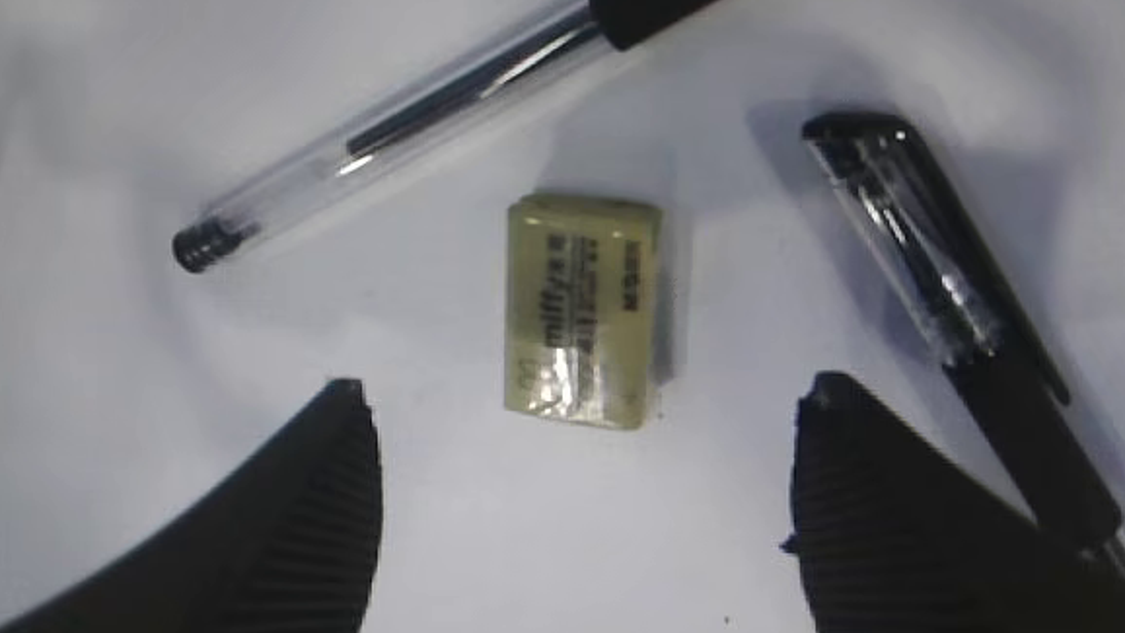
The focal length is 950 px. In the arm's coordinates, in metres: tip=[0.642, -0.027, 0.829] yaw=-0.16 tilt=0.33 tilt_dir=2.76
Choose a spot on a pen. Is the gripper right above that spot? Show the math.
Pen: at (892, 189)
Spot straight below the gripper: (616, 336)
Error right in the picture ≈ 0.035 m
Error up in the picture ≈ 0.023 m
Picture right, in the arm's axes = (cos(yaw), sin(yaw)) = (cos(-0.16), sin(-0.16)) = (0.987, -0.159)
Picture up, in the arm's axes = (-sin(yaw), cos(yaw)) = (0.159, 0.987)
Move = error right · picture right + error up · picture up = 0.035 · (0.987, -0.159) + 0.023 · (0.159, 0.987) = (0.038, 0.017) m
New position = tip + move = (0.642, -0.027) + (0.038, 0.017) = (0.680, -0.010) m
Length of the move = √(0.038² + 0.017²) = 0.042 m
Lined up (within 0.02 m)? 0.042 ≥ 0.02, so no
